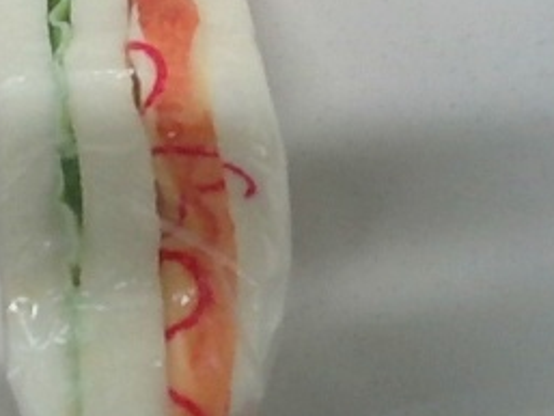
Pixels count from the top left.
<question>Verify: pixel (339, 102) has smaller depth from the camera than pixel (3, 188). Write 1 for yes and 0 for no.</question>
<answer>0</answer>
<question>Tell me the distance from the camera to the sandwich at (134, 190). Roughly is fine.</question>
<answer>14 cm</answer>
<question>Is pixel (212, 313) nearer the camera than pixel (393, 158), or is it the reverse?</question>
<answer>Pixel (212, 313)</answer>
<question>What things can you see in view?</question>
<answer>I can see a wrapped sandwich with green and orange-red fillings and red markings on its wrapper, and a plain grey surface.</answer>
<question>Estimate the distance that separates pixel (339, 102) and the sandwich at (134, 190). Roughly is fine.</question>
<answer>8 cm</answer>
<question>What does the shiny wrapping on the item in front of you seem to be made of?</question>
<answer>Clear plastic film</answer>
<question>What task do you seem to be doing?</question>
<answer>Probably handling a packaged sandwich</answer>
